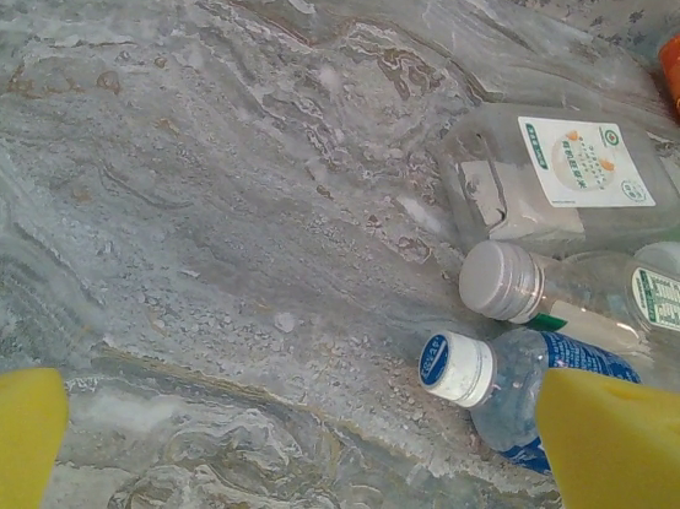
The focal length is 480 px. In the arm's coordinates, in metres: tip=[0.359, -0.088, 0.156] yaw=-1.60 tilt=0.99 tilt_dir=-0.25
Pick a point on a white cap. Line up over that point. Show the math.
White cap: pixel (457, 362)
Going straight down, the gripper lands at: (198, 443)
Offset right in the image ≈ 0.105 m
Offset up in the image ≈ 0.032 m
Image right, in the arm's axes = (cos(yaw), sin(yaw)) = (cos(-1.60), sin(-1.60)) = (-0.029, -1.000)
Image up, in the arm's axes = (-sin(yaw), cos(yaw)) = (1.000, -0.029)
Move = offset right * image right + offset up * image up = 0.105 * (-0.029, -1.000) + 0.032 * (1.000, -0.029) = (0.029, -0.106) m
New position = tip + move = (0.359, -0.088) + (0.029, -0.106) = (0.388, -0.194) m
Length of the move = sqrt(0.029^2 + (-0.106)^2) = 0.110 m
Lined up already (within 0.02 m)? 0.110 >= 0.02, so no
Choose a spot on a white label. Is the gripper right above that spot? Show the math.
White label: pixel (583, 162)
Going straight down, the gripper lands at: (198, 443)
Offset right in the image ≈ 0.210 m
Offset up in the image ≈ 0.157 m
Image right, in the arm's axes = (cos(yaw), sin(yaw)) = (cos(-1.60), sin(-1.60)) = (-0.029, -1.000)
Image up, in the arm's axes = (-sin(yaw), cos(yaw)) = (1.000, -0.029)
Move = offset right * image right + offset up * image up = 0.210 * (-0.029, -1.000) + 0.157 * (1.000, -0.029) = (0.151, -0.215) m
New position = tip + move = (0.359, -0.088) + (0.151, -0.215) = (0.510, -0.303) m
Length of the move = sqrt(0.151^2 + (-0.215)^2) = 0.263 m
Lined up (within 0.02 m)? 0.263 >= 0.02, so no
